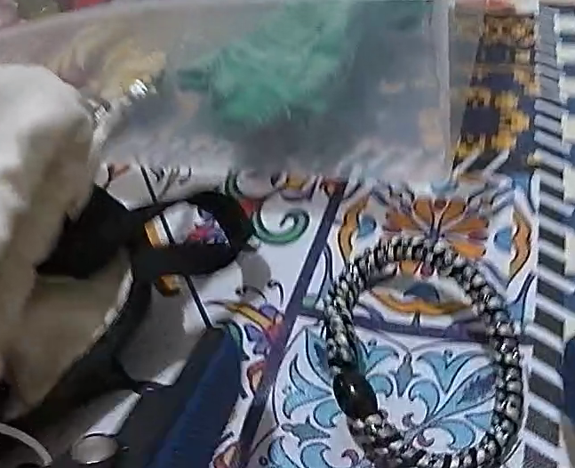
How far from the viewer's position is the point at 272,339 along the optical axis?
153 millimetres

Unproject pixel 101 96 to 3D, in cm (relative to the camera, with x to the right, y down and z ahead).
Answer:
(-7.4, -5.1, 20.1)

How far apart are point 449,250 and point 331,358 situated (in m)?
0.05

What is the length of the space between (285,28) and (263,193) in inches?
2.62

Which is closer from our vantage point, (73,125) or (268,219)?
(73,125)

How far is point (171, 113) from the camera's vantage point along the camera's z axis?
195 millimetres

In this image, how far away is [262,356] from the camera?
0.15 metres

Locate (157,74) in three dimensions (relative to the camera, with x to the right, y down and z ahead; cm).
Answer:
(-4.6, -5.3, 18.0)

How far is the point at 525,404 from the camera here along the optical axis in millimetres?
121

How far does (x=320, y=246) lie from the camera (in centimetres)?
17.3

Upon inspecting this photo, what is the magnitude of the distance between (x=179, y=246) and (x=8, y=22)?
0.22 meters

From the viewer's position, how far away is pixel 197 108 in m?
0.19

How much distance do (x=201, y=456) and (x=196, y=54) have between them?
0.396 ft

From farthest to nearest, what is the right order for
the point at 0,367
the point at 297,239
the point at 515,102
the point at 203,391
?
1. the point at 515,102
2. the point at 297,239
3. the point at 0,367
4. the point at 203,391

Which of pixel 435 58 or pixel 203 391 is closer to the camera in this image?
pixel 203 391

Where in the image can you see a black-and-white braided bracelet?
(432,353)

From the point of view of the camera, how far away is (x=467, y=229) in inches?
6.48

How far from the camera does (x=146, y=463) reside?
0.259 feet
